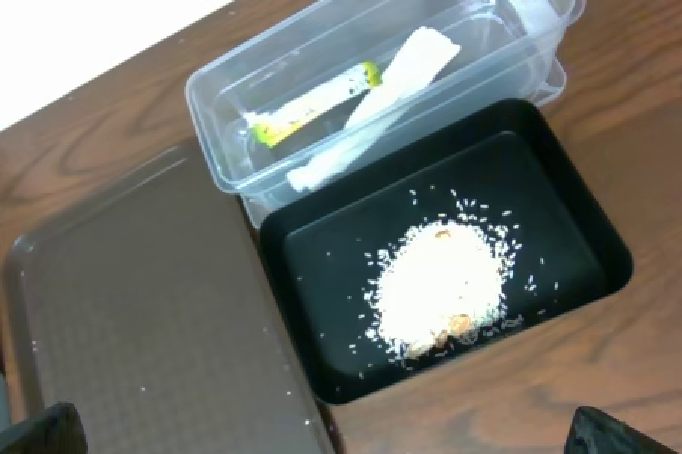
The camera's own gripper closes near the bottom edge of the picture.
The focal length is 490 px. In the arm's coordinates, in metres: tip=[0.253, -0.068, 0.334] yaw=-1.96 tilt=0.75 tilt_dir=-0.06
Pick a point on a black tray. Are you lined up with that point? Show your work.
Black tray: at (495, 157)
Spot straight below the gripper: (438, 418)
Error right in the image ≈ 0.065 m
Error up in the image ≈ 0.231 m
Image right, in the arm's axes = (cos(yaw), sin(yaw)) = (cos(-1.96), sin(-1.96)) = (-0.379, -0.925)
Image up, in the arm's axes = (-sin(yaw), cos(yaw)) = (0.925, -0.379)
Move = error right * image right + error up * image up = 0.065 * (-0.379, -0.925) + 0.231 * (0.925, -0.379) = (0.189, -0.148) m
Goal = tip + move = (0.253, -0.068) + (0.189, -0.148) = (0.442, -0.216) m
Length of the move = sqrt(0.189^2 + (-0.148)^2) = 0.240 m
Lined up (within 0.02 m)? 0.240 >= 0.02, so no
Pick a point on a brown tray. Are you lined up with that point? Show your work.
Brown tray: at (153, 344)
Spot straight below the gripper: (438, 418)
Error right in the image ≈ -0.282 m
Error up in the image ≈ 0.069 m
Image right, in the arm's axes = (cos(yaw), sin(yaw)) = (cos(-1.96), sin(-1.96)) = (-0.379, -0.925)
Image up, in the arm's axes = (-sin(yaw), cos(yaw)) = (0.925, -0.379)
Move = error right * image right + error up * image up = -0.282 * (-0.379, -0.925) + 0.069 * (0.925, -0.379) = (0.171, 0.235) m
Goal = tip + move = (0.253, -0.068) + (0.171, 0.235) = (0.424, 0.167) m
Length of the move = sqrt(0.171^2 + 0.235^2) = 0.291 m
Lined up (within 0.02 m)? 0.291 >= 0.02, so no
